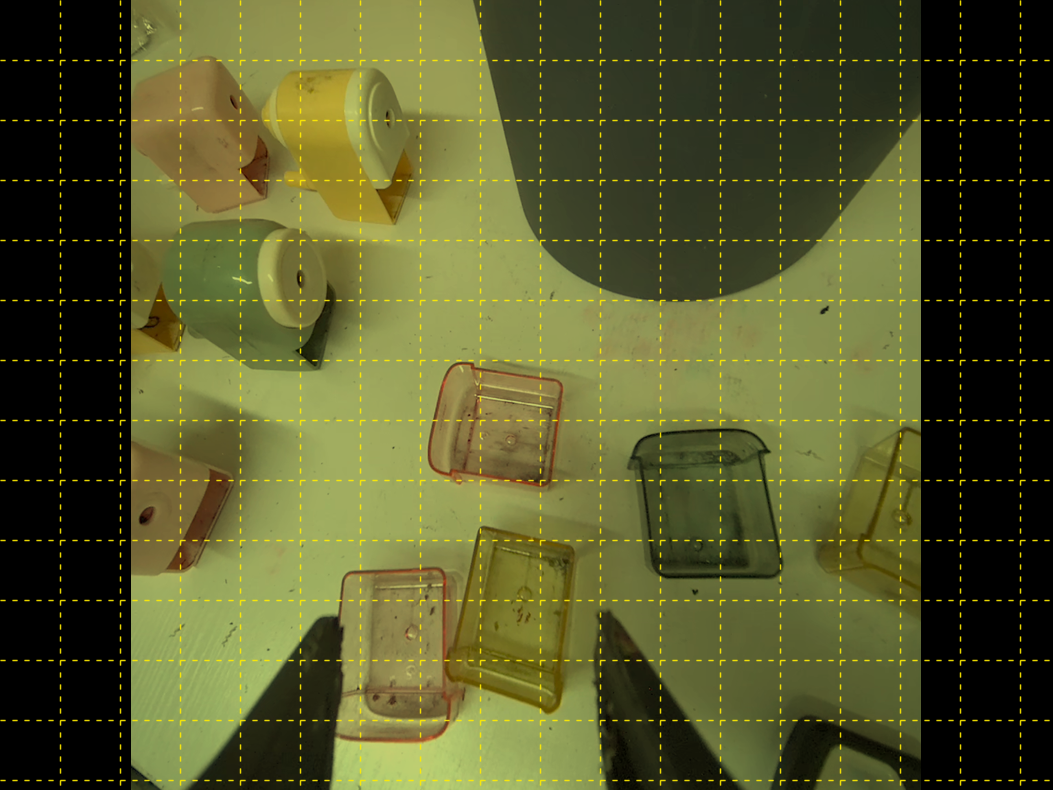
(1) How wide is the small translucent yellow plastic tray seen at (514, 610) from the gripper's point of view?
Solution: 4.9 centimeters.
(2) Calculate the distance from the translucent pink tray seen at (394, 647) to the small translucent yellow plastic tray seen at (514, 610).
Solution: 6.3 centimeters.
